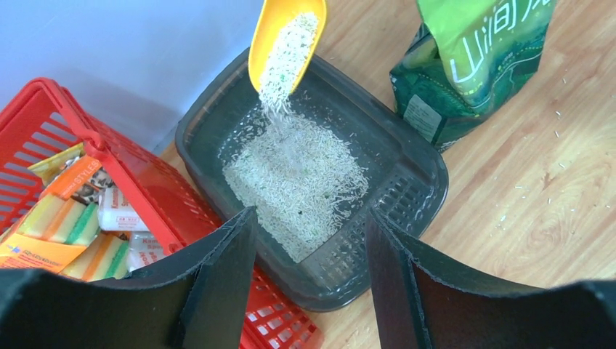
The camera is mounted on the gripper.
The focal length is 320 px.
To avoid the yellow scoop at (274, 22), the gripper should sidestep right.
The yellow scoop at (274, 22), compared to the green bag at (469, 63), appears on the left side in the image.
